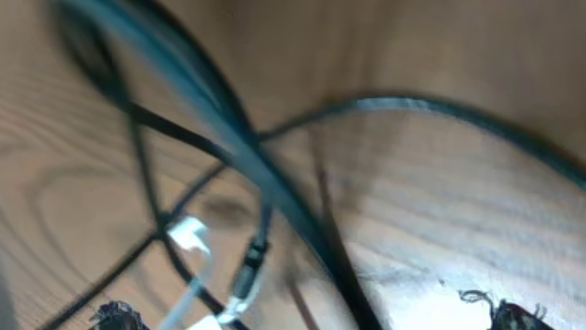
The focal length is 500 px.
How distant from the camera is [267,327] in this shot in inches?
8.94

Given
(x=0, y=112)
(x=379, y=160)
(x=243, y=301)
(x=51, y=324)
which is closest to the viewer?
(x=379, y=160)

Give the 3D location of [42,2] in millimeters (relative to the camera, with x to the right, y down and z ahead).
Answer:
(-179, -116, 358)

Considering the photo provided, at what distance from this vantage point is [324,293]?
0.210m

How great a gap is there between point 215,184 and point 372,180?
0.285 ft

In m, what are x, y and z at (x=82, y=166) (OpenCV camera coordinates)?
(-0.134, 0.001, 0.319)

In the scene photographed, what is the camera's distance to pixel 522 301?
164 mm

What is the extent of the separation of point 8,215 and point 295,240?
0.863 feet

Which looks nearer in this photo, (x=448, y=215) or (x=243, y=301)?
(x=448, y=215)

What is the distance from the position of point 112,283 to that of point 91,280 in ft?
0.072

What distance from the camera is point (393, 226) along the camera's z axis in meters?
0.193

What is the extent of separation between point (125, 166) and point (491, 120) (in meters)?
0.208

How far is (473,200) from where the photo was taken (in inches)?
6.90

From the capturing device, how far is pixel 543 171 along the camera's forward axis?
0.532 ft

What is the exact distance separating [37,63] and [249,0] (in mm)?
199

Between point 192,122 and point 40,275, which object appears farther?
point 40,275

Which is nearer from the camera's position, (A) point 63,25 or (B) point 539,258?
(B) point 539,258

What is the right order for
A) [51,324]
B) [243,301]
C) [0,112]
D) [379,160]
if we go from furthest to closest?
[0,112]
[51,324]
[243,301]
[379,160]

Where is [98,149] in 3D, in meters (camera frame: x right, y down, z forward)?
(-0.120, -0.009, 0.310)

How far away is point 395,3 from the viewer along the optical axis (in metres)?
0.197

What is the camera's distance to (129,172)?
291 mm

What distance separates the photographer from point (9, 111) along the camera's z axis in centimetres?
38.0

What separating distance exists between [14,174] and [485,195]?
0.338 m
